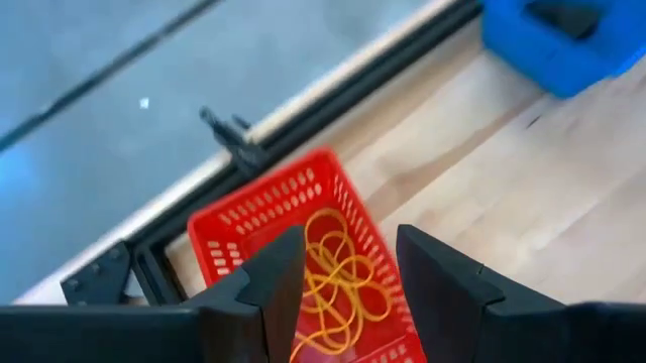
How far from the tips of my gripper is the red basket seen at (x=245, y=220) (centimetres)? Number only.
15.7
How far do you have to raise or lower the gripper, in its own frame, to point straight at the blue basket seen at (x=566, y=64) (centimetres)? Number only. Use signs: + is up.
+5.7
Given the gripper's current pointing direction, how far ahead of the fingertips is the blue basket seen at (x=566, y=64) (centimetres)? Number only.
15.4
Where does the blue basket seen at (x=566, y=64) sit laterally compared with the fingertips (centimetres)? Number only. Positive means right.
+16.4
